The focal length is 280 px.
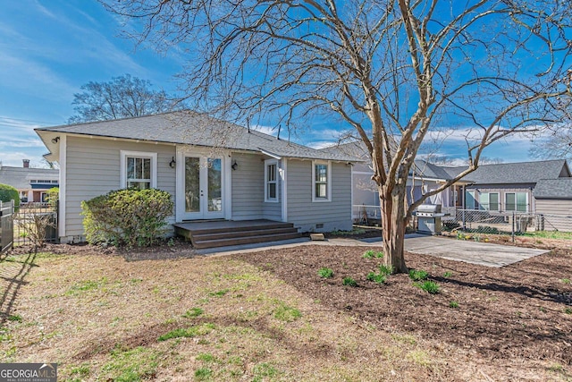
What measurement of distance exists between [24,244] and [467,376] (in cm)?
993

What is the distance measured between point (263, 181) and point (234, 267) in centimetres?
536

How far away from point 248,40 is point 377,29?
2307 mm

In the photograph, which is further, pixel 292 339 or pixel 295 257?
pixel 295 257

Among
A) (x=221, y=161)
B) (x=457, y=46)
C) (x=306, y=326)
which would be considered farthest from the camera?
(x=221, y=161)

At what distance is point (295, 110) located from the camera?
19.3ft

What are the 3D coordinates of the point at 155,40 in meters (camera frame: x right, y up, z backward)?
(-1.84, 2.13, -3.95)

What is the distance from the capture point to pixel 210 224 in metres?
8.88

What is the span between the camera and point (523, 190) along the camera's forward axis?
19766mm

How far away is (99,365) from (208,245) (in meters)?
5.23

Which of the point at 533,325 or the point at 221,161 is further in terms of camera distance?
the point at 221,161

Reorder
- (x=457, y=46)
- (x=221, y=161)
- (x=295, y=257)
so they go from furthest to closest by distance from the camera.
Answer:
(x=221, y=161)
(x=295, y=257)
(x=457, y=46)

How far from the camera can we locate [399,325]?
3.20 metres

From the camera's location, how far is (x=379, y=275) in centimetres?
477

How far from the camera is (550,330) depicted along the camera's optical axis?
10.1 ft

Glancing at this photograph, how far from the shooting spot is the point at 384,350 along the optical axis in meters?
2.68

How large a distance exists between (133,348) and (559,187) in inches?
859

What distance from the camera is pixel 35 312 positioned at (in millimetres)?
3535

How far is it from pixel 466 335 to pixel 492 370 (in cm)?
63

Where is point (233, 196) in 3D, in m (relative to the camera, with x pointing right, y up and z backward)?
(-1.90, -0.19, -10.09)

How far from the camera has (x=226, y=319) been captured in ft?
10.9

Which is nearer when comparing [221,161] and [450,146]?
[221,161]

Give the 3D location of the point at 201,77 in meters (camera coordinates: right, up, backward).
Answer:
(-1.35, 1.81, -4.45)
